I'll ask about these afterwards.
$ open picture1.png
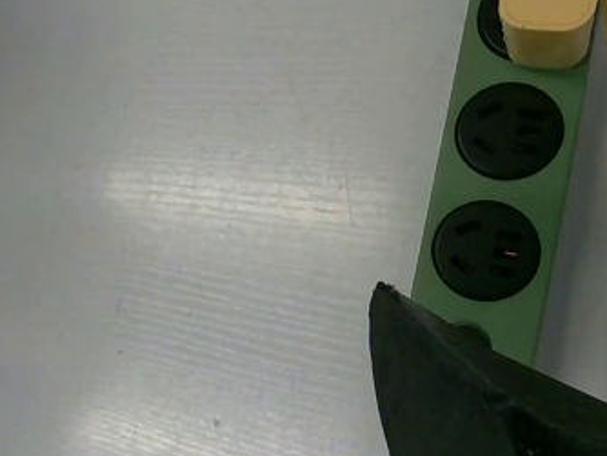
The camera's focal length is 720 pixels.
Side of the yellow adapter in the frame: right.
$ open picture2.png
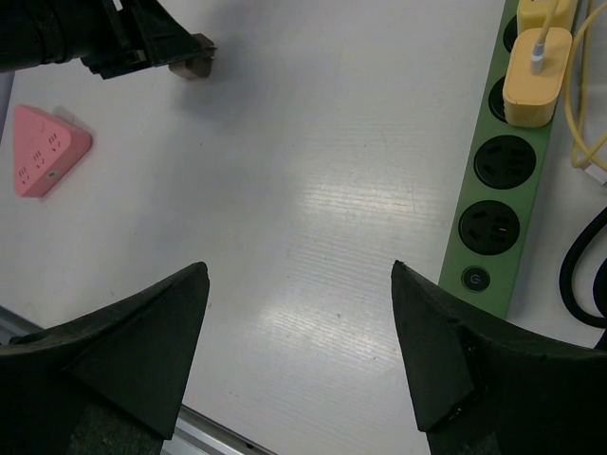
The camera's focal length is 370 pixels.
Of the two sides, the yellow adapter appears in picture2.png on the right.
